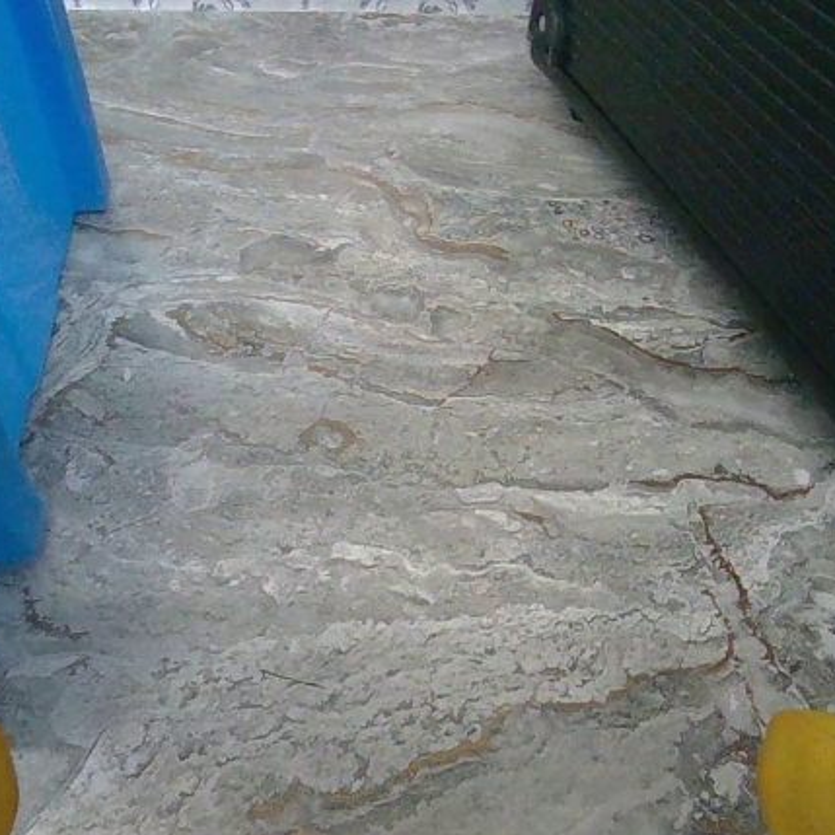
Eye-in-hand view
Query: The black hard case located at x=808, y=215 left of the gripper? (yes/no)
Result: no
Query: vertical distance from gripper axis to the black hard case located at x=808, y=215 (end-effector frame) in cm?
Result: 4.9 cm up
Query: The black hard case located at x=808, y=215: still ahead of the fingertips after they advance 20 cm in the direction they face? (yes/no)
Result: no
